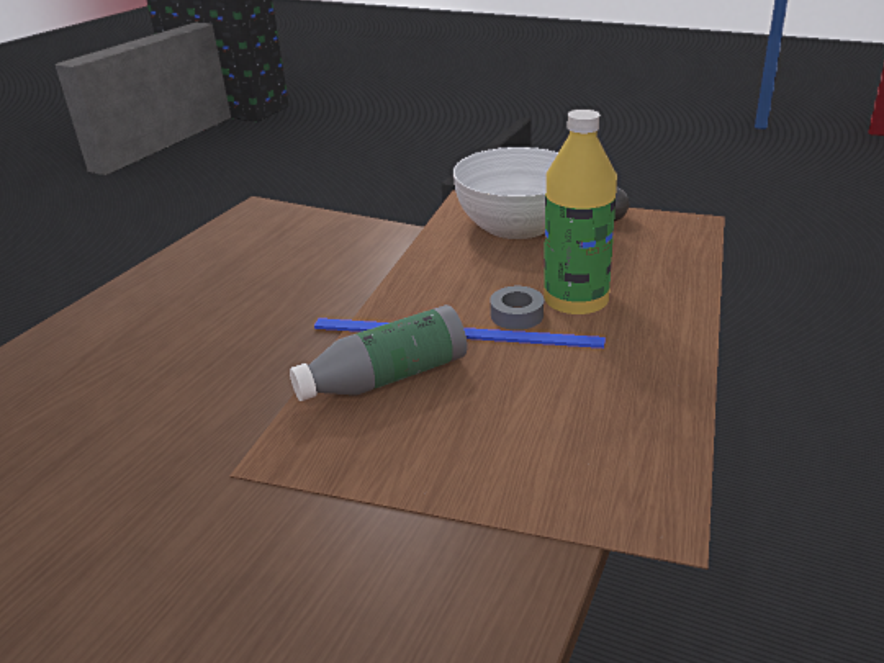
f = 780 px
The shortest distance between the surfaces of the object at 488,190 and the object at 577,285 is 3.0 in.
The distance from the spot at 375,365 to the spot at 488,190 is 16.3 in.
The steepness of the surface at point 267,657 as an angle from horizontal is 0°.
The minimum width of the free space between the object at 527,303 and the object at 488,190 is 4.5 in.
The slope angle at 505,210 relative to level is 81°.
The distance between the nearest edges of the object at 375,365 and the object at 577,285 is 4.9 in.
